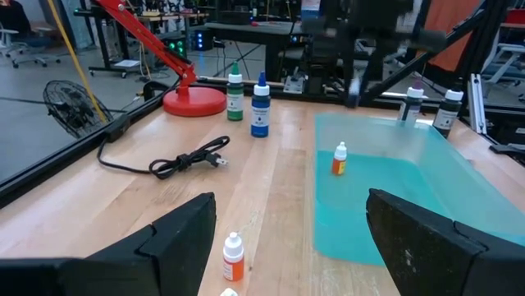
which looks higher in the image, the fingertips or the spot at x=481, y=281 the fingertips
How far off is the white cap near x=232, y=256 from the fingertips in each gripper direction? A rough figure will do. 40 mm to the left, then 118 mm down, then 97 mm forward
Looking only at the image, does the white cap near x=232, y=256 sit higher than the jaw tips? no
